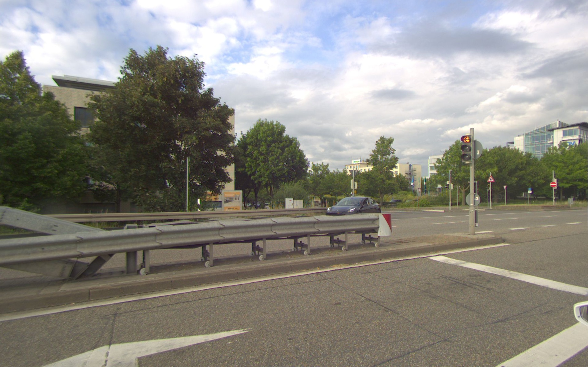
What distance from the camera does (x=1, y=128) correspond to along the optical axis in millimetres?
18277

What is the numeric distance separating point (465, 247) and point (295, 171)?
125 ft

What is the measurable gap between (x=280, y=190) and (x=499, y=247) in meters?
28.3

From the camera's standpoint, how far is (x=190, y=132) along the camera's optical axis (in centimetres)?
1519

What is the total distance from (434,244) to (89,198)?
34055 mm

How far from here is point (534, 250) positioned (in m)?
7.54

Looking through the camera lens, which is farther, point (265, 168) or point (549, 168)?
point (549, 168)

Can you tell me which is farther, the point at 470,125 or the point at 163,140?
the point at 163,140

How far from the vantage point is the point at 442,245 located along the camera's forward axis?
7.64 meters

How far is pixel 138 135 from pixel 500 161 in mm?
57308

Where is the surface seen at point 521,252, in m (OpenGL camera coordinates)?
(5.37, -1.54, -7.20)

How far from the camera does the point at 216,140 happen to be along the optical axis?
1655cm

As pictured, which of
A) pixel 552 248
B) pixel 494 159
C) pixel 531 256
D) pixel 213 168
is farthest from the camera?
pixel 494 159

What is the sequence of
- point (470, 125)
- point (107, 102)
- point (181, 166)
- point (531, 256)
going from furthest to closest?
point (181, 166) > point (107, 102) > point (470, 125) > point (531, 256)

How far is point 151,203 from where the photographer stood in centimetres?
1550

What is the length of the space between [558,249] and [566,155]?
73.4 meters

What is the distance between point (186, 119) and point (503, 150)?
56.7 m

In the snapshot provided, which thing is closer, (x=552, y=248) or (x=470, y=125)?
(x=552, y=248)

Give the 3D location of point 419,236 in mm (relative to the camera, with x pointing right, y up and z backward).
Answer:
(3511, -1399, -8568)

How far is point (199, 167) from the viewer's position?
56.0ft

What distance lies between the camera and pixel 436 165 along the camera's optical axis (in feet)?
169

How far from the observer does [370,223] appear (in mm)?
7094

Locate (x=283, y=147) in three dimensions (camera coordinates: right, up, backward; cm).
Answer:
(-183, 521, -4244)
